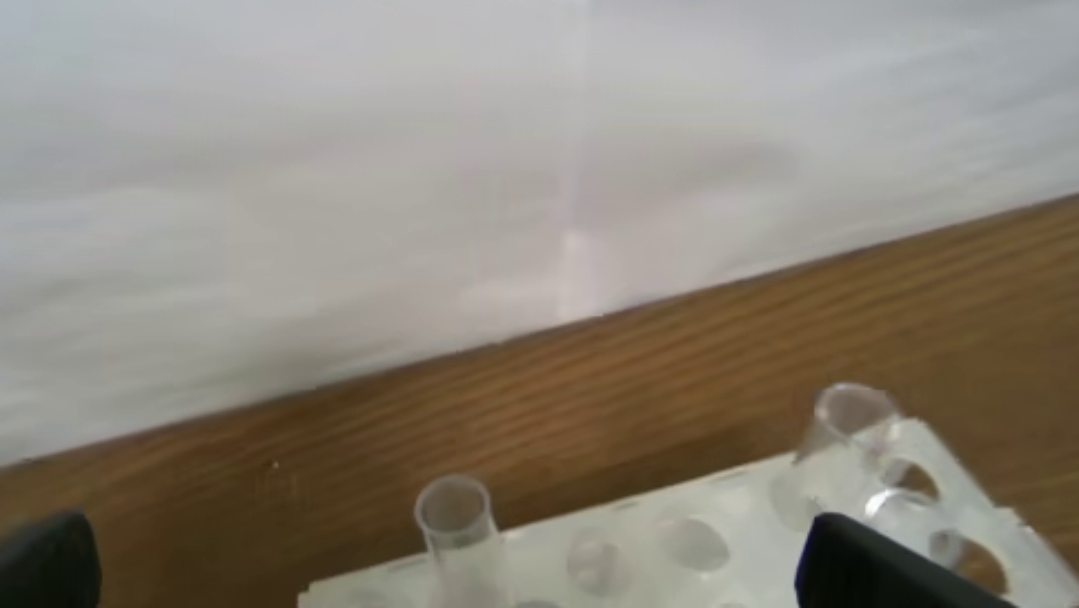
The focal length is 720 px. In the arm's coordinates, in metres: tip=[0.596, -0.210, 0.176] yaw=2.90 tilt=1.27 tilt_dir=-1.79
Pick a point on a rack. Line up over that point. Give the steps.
Rack: at (681, 582)
Spot straight below the gripper: below the image
Error right in the image ≈ 0.049 m
Error up in the image ≈ 0.039 m
Image right, in the arm's axes = (cos(yaw), sin(yaw)) = (cos(2.90), sin(2.90)) = (-0.971, 0.239)
Image up, in the arm's axes = (-sin(yaw), cos(yaw)) = (-0.239, -0.971)
Move = error right × image right + error up × image up = 0.049 × (-0.971, 0.239) + 0.039 × (-0.239, -0.971) = (-0.057, -0.026) m
Goal = tip + move = (0.596, -0.210) + (-0.057, -0.026) = (0.539, -0.236) m
Distance to move = √((-0.057)² + (-0.026)²) = 0.063 m
Lined up before the move (within 0.02 m)? 0.063 ≥ 0.02, so no
